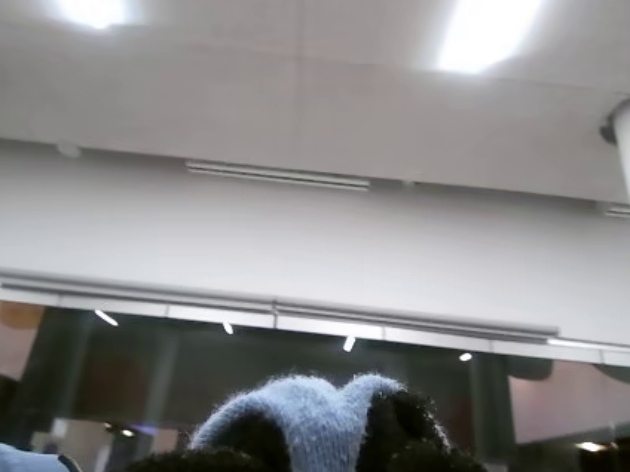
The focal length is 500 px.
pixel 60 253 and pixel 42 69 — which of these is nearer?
pixel 42 69

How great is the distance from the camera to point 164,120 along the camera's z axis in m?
3.253

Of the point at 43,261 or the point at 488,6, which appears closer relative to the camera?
the point at 488,6

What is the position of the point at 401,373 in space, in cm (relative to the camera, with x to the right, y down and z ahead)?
(66.0, 104.4, 385.0)

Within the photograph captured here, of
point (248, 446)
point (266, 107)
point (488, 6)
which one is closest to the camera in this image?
point (248, 446)

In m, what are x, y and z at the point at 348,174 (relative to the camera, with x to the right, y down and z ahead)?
(0.248, -0.458, 3.717)

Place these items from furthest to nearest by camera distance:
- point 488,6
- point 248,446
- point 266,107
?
point 266,107 → point 488,6 → point 248,446

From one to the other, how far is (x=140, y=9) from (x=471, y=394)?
11.063 feet

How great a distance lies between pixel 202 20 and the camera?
98.92 inches

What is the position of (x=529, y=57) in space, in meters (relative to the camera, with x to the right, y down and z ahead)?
(1.121, -0.936, 2.641)

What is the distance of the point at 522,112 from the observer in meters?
3.033

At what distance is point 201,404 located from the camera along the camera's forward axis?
3.604m

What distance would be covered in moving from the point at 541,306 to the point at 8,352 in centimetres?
391.1

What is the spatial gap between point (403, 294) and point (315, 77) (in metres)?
1.757

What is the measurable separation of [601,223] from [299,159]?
8.383 feet

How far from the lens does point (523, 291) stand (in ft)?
12.775

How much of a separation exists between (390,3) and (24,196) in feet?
9.567

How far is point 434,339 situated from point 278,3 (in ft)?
8.501

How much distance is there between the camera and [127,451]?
344.6 cm

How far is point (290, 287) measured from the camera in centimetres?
367.8

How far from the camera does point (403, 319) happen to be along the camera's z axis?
12.384 ft

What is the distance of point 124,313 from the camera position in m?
3.673

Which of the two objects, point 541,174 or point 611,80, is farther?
point 541,174
